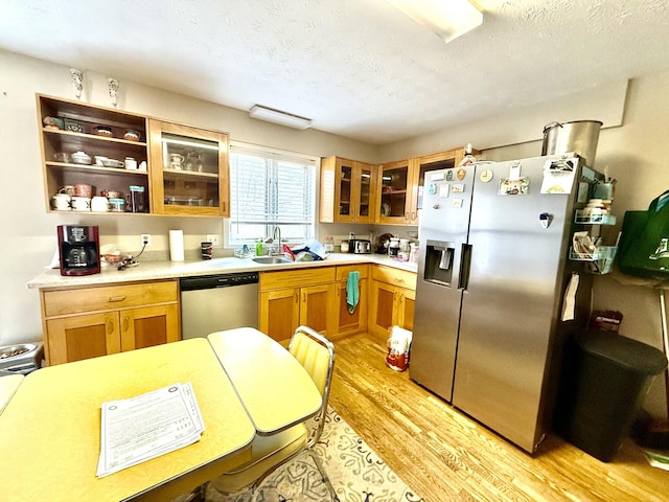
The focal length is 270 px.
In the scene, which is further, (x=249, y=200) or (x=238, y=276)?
(x=249, y=200)

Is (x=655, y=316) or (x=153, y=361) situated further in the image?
(x=655, y=316)

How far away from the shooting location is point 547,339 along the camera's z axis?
1.54 m

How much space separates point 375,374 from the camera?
2.42 metres

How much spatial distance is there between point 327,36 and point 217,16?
60cm

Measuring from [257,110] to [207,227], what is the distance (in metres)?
1.24

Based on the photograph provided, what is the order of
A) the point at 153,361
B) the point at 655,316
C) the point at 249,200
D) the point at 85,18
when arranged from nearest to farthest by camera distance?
the point at 153,361 < the point at 85,18 < the point at 655,316 < the point at 249,200

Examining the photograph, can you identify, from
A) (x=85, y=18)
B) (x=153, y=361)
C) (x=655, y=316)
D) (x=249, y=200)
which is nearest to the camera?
(x=153, y=361)

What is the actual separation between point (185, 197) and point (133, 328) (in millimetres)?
1150

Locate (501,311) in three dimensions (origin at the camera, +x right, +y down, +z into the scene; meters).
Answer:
(1.07, 0.39, 1.73)

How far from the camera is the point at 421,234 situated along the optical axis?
219 cm

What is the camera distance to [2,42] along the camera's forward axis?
1756 millimetres

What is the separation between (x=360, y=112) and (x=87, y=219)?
2.57m

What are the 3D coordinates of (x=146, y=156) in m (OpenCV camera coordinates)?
(-1.51, -0.76, 2.17)

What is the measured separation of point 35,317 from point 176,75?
7.04 feet

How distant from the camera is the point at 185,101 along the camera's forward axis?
2455mm

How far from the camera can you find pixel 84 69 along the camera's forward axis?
6.75 feet

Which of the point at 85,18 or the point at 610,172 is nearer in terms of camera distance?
the point at 85,18

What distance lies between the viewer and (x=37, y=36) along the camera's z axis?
1.67 m

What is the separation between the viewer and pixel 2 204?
6.33 ft

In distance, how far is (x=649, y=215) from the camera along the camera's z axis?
1.71 m

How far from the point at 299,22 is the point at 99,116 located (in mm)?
1758

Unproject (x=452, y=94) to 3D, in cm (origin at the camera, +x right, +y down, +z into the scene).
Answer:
(98, -130, 223)
